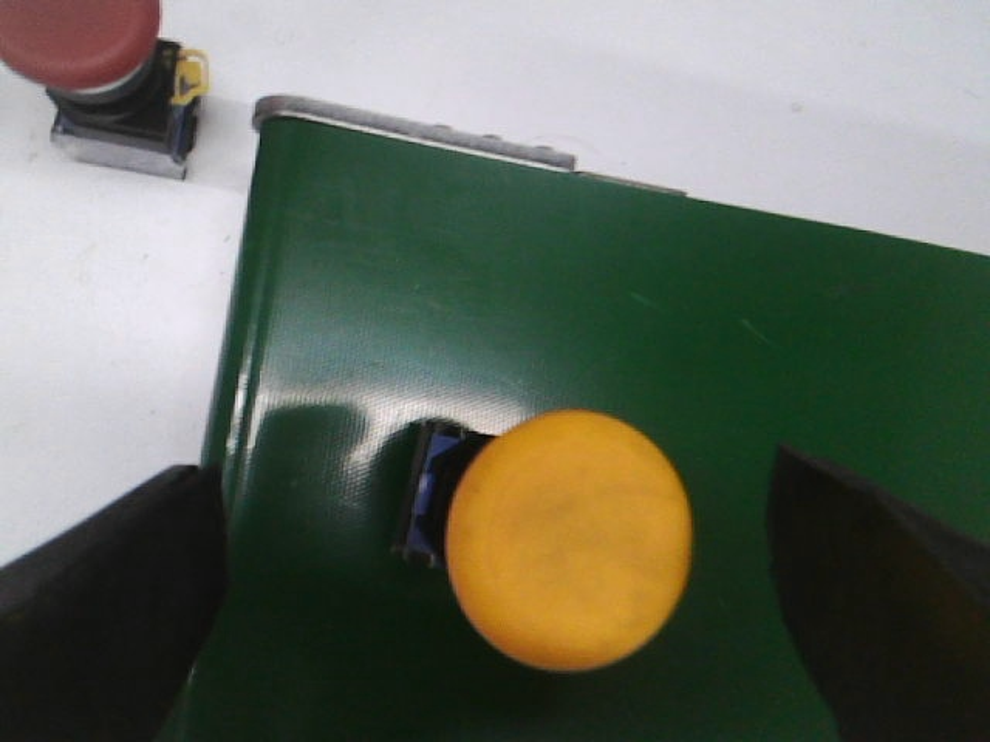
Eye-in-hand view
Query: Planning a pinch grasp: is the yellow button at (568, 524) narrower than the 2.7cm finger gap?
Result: no
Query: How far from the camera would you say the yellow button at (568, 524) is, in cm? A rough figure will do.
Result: About 11cm.
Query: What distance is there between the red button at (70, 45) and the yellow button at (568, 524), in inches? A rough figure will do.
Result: Roughly 6in.
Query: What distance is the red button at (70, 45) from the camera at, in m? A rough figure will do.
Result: Roughly 0.17m from the viewpoint.
